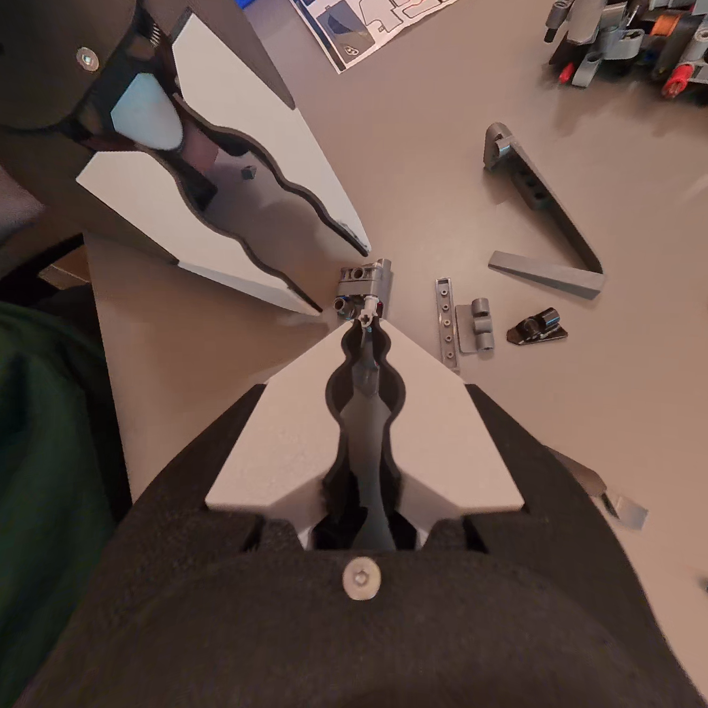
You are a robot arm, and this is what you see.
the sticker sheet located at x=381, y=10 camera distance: 228 millimetres.
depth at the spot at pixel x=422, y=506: 68 millimetres.
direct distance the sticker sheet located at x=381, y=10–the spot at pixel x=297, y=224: 173 millimetres.
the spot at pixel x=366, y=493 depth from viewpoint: 148 millimetres.
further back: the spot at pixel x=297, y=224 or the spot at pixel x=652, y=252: The spot at pixel x=297, y=224.
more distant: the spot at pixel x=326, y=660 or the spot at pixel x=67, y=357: The spot at pixel x=67, y=357.
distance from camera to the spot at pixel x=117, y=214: 127 millimetres.
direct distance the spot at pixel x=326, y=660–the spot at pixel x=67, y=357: 247 millimetres.
